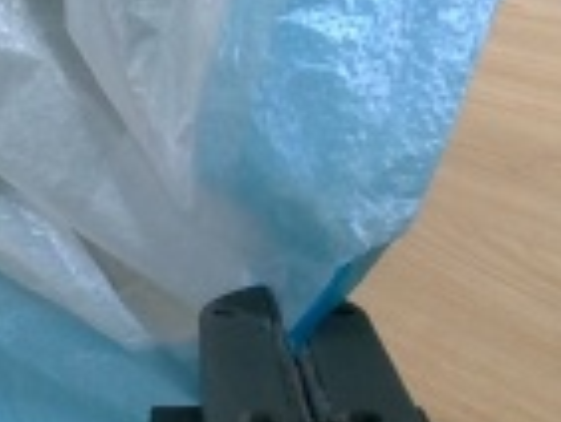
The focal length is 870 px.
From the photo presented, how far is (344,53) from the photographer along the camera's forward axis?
0.11 metres

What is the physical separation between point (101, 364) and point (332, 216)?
0.05 metres

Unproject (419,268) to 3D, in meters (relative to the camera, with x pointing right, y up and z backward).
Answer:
(0.052, -0.022, -0.334)

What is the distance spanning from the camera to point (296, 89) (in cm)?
11.0

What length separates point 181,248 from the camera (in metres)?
0.13

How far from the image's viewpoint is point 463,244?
1.137ft

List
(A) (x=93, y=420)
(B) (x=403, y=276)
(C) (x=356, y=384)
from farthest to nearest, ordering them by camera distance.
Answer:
(B) (x=403, y=276), (A) (x=93, y=420), (C) (x=356, y=384)

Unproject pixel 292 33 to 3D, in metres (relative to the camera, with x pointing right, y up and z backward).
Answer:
(0.001, 0.022, -0.112)

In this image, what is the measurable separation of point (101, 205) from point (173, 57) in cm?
2.4

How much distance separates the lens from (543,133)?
417mm

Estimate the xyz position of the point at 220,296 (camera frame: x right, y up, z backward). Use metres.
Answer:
(-0.008, -0.012, -0.120)

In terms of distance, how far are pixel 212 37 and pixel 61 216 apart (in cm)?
3.6

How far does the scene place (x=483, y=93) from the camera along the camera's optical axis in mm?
451

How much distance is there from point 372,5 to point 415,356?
0.660ft

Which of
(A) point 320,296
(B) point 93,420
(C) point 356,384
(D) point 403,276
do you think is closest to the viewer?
(C) point 356,384

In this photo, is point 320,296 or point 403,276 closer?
point 320,296

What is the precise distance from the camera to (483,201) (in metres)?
0.37

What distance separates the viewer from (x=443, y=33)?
4.38 inches

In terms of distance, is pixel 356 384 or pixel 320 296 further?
pixel 320 296

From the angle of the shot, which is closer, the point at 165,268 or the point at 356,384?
the point at 356,384

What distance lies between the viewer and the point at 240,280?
4.80 inches

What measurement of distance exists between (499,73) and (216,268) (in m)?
0.37

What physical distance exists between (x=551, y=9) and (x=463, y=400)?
329 mm
